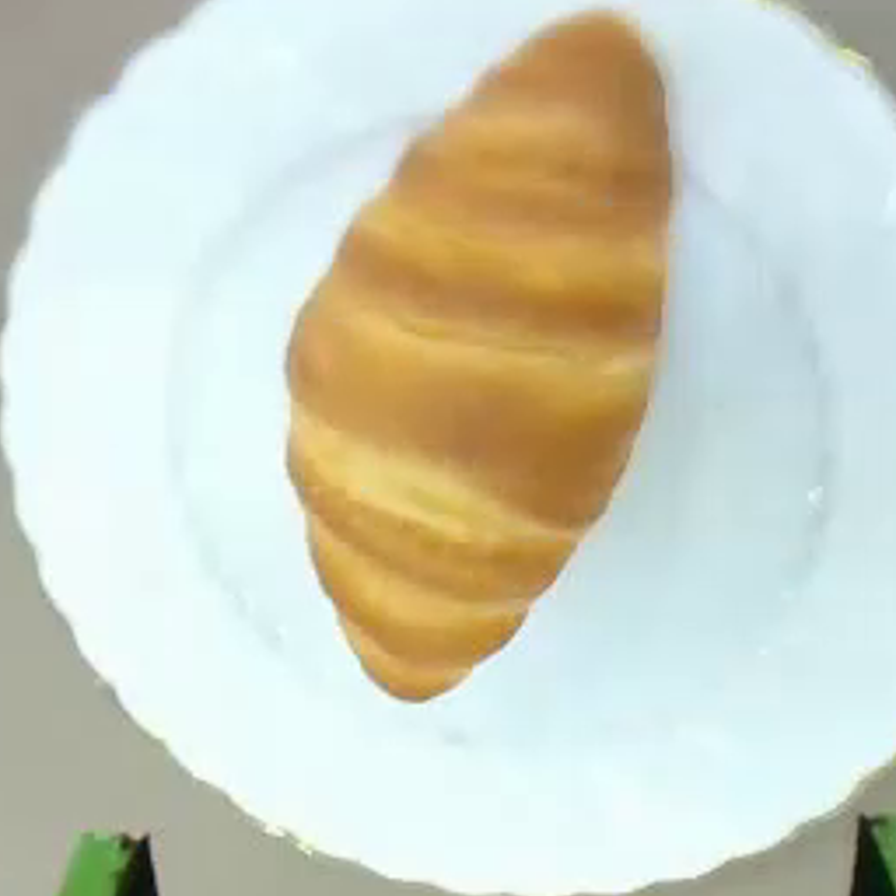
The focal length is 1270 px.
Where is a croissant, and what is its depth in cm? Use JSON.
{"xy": [470, 344], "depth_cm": 21.4}
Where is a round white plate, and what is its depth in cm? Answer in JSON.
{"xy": [782, 593], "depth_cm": 26.4}
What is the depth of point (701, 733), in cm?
27.9
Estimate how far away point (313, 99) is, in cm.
24.0
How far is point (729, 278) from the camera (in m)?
0.241
